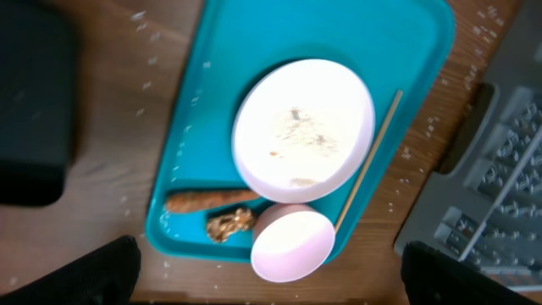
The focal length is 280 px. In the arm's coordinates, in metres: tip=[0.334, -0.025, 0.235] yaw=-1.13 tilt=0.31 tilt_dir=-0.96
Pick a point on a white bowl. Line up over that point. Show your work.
White bowl: pixel (315, 84)
Spot straight below the gripper: (205, 101)
Offset right in the picture ≈ 0.127 m
Offset up in the picture ≈ 0.016 m
Picture right, in the arm's axes = (cos(yaw), sin(yaw)) = (cos(-1.13), sin(-1.13)) = (0.427, -0.904)
Picture up, in the arm's axes = (-sin(yaw), cos(yaw)) = (0.904, 0.427)
Move = offset right × picture right + offset up × picture up = 0.127 × (0.427, -0.904) + 0.016 × (0.904, 0.427) = (0.069, -0.108) m
Goal = tip + move = (0.334, -0.025) + (0.069, -0.108) = (0.403, -0.133) m
Distance to move = √(0.069² + (-0.108)²) = 0.128 m
Lined up before the move (within 0.02 m)? 0.128 ≥ 0.02, so no
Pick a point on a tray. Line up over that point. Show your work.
Tray: pixel (386, 37)
Spot straight below the gripper: (205, 101)
Offset right in the picture ≈ 0.226 m
Offset up in the picture ≈ 0.068 m
Picture right, in the arm's axes = (cos(yaw), sin(yaw)) = (cos(-1.13), sin(-1.13)) = (0.427, -0.904)
Picture up, in the arm's axes = (-sin(yaw), cos(yaw)) = (0.904, 0.427)
Move = offset right × picture right + offset up × picture up = 0.226 × (0.427, -0.904) + 0.068 × (0.904, 0.427) = (0.158, -0.175) m
Goal = tip + move = (0.334, -0.025) + (0.158, -0.175) = (0.492, -0.200) m
Distance to move = √(0.158² + (-0.175)²) = 0.236 m
Lined up before the move (within 0.02 m)? 0.236 ≥ 0.02, so no
